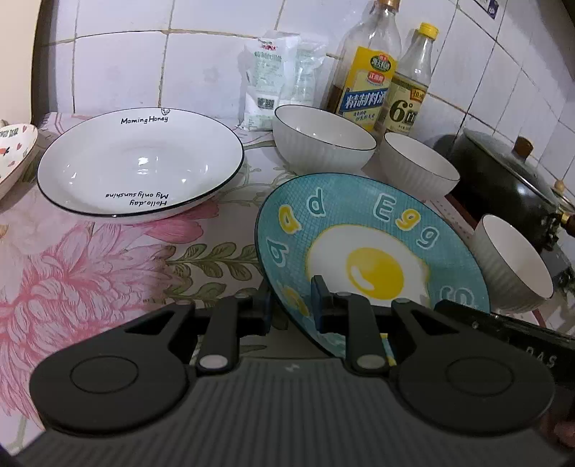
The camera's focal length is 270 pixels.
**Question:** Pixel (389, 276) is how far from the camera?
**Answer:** I'd say 20.6 centimeters.

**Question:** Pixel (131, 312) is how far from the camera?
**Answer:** I'd say 12.9 centimeters.

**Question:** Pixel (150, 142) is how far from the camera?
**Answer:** I'd say 25.1 centimeters.

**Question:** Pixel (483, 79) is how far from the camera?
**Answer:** I'd say 42.4 centimeters.

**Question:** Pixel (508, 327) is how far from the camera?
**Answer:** I'd say 10.3 centimeters.

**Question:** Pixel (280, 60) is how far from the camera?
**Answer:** I'd say 31.2 centimeters.

